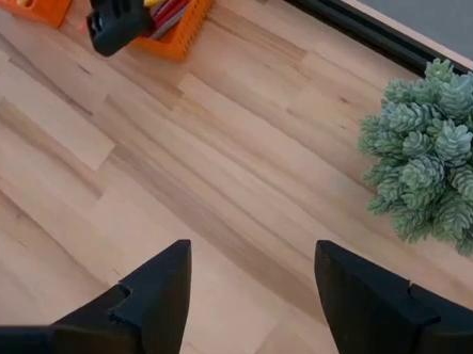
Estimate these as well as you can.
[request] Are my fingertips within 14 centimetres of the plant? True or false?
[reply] false
